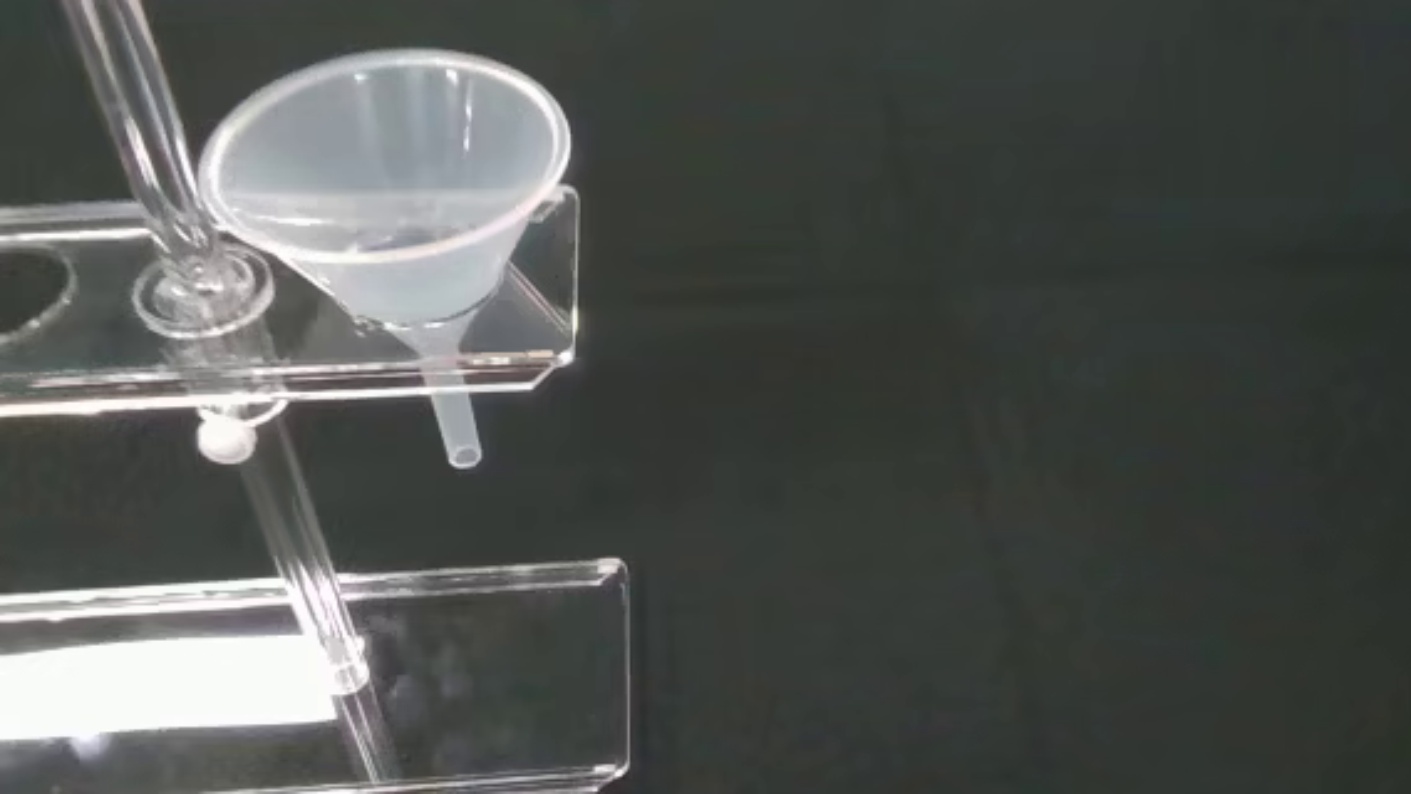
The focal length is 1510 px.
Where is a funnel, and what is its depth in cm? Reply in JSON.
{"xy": [388, 172], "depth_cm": 41.2}
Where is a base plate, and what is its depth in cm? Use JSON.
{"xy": [174, 705], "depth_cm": 53.2}
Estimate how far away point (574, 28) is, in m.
0.848
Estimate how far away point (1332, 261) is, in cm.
71.2
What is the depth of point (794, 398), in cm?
64.4
